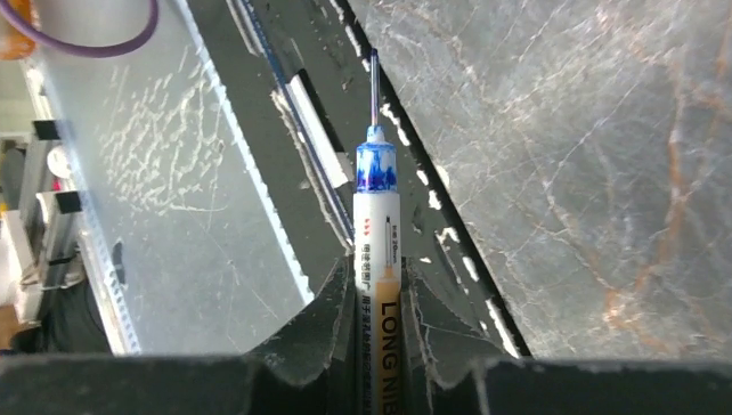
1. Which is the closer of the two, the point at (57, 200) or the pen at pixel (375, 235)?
the pen at pixel (375, 235)
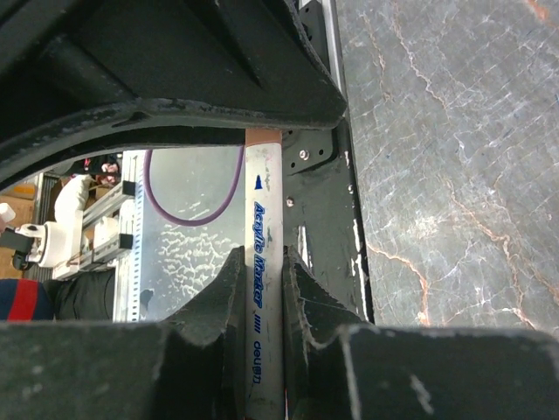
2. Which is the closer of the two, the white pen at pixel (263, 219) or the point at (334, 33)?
the white pen at pixel (263, 219)
